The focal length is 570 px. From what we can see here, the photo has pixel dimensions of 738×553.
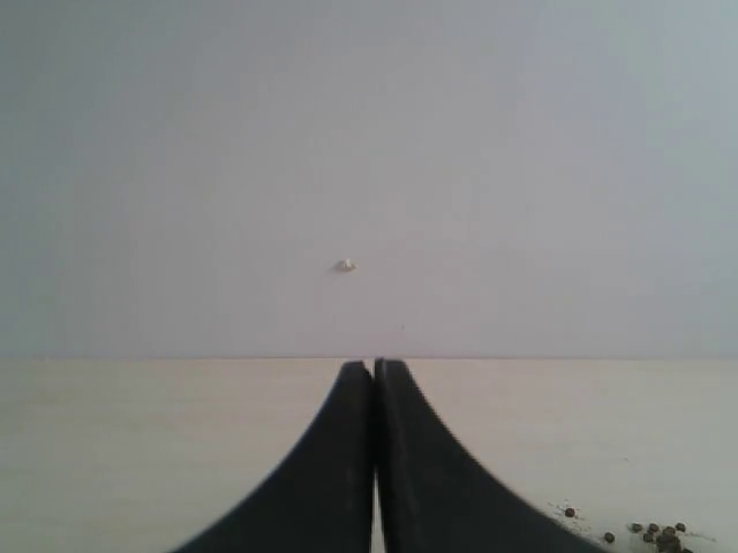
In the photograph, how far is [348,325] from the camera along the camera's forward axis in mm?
719

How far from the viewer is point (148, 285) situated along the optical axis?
65.1cm

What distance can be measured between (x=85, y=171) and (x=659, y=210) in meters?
0.697

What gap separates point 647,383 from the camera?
75.5 cm

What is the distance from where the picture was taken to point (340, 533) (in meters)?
0.061

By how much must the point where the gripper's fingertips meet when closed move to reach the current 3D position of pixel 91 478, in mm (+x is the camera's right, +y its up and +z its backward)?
(-225, -153, -345)

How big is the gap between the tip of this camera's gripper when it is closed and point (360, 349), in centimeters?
62.0

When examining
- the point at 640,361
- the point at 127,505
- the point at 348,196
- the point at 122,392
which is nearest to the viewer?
the point at 127,505

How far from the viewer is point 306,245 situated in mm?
675

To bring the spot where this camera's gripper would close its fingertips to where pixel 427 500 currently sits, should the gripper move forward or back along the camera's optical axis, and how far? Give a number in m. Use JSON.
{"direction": "back", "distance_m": 0.051}

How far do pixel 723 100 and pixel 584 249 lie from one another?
0.246 metres

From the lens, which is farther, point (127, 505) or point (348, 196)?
point (348, 196)

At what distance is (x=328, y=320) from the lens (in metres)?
0.710

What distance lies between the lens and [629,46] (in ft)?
2.201

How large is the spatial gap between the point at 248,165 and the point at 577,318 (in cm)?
48.6

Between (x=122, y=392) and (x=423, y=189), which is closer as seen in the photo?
(x=122, y=392)

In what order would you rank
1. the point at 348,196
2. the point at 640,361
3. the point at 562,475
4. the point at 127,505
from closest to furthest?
the point at 127,505
the point at 562,475
the point at 348,196
the point at 640,361

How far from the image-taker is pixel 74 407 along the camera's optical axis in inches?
22.15

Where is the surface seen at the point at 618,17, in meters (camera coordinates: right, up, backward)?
(0.289, 0.267, -0.658)

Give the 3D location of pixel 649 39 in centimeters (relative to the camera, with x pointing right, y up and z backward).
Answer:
(33.2, 24.8, -67.3)

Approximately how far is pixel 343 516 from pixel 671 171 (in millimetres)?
790

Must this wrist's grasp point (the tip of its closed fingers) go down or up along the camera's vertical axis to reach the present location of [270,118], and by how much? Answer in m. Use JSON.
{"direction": "up", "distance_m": 0.177}

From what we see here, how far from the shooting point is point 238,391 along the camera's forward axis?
62.5 cm

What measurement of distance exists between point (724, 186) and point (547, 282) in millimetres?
266

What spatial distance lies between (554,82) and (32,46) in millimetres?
553

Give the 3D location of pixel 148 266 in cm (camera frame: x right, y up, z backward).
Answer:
(-24.7, -1.8, -64.5)

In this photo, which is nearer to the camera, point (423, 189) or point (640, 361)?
point (423, 189)
